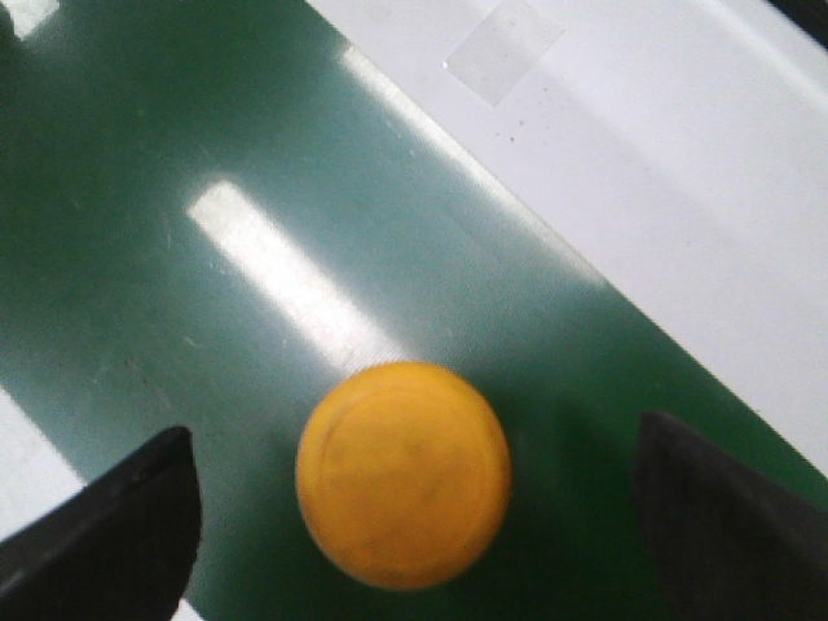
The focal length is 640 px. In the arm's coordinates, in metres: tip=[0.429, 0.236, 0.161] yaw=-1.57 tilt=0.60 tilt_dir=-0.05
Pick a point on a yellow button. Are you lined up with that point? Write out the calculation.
Yellow button: at (404, 471)
Spot straight below the gripper: (425, 469)
Gap right in the image ≈ -0.004 m
Gap up in the image ≈ -0.001 m
Image right, in the arm's axes = (cos(yaw), sin(yaw)) = (cos(-1.57), sin(-1.57)) = (0.001, -1.000)
Image up, in the arm's axes = (-sin(yaw), cos(yaw)) = (1.000, 0.001)
Move = gap right · image right + gap up · image up = -0.004 · (0.001, -1.000) + (-0.001) · (1.000, 0.001) = (-0.001, 0.004) m
Goal = tip + move = (0.429, 0.236) + (-0.001, 0.004) = (0.428, 0.240) m
Length of the move = √((-0.001)² + 0.004²) = 0.004 m
Lined up (within 0.02 m)? 0.004 < 0.02, so yes
